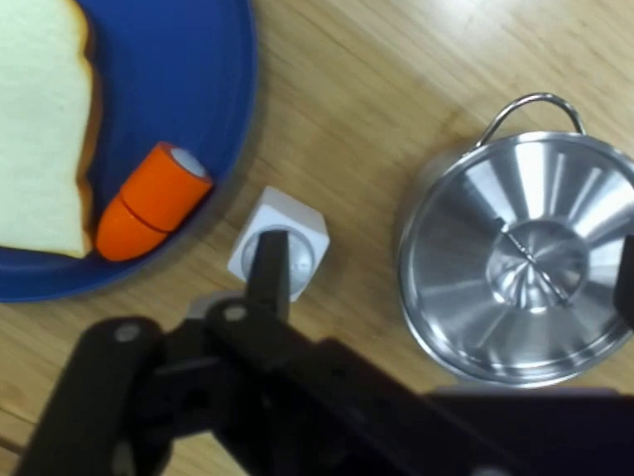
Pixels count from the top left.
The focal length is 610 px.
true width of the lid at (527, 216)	12.6 centimetres
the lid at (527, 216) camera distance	27.1 centimetres
